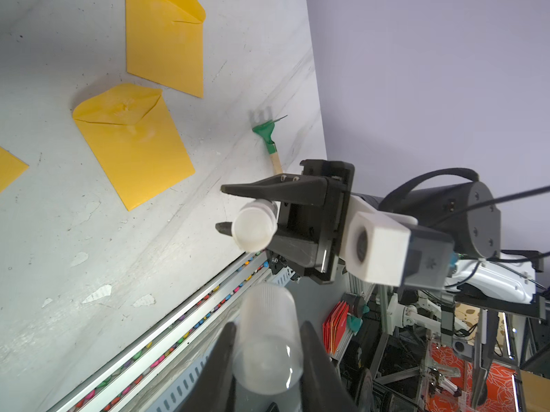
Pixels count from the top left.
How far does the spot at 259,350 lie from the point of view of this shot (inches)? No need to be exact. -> 3 in or so.
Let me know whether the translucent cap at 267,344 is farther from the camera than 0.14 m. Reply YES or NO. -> NO.
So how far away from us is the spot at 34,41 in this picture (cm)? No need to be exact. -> The spot at 34,41 sits about 22 cm away.
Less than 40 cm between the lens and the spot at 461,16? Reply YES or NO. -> NO.
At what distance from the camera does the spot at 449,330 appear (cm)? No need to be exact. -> Close to 75 cm.
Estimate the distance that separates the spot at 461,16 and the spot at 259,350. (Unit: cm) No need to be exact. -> Best guess: 71 cm.
